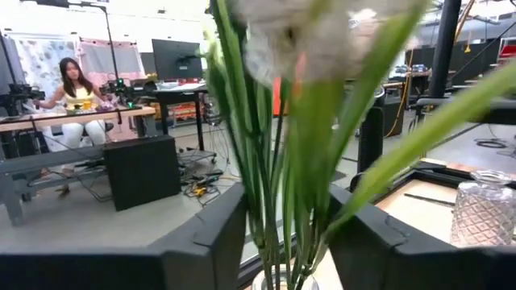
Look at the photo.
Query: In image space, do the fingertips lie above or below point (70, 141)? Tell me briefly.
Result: The fingertips appear below point (70, 141) in the image.
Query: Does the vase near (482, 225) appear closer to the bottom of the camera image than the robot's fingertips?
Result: Yes.
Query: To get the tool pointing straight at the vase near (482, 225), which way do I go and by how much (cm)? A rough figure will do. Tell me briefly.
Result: Needs 23 cm to the right and 12 cm down to point at the vase near (482, 225).
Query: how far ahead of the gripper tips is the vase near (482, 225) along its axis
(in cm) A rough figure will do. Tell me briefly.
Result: Approx. 14 cm.
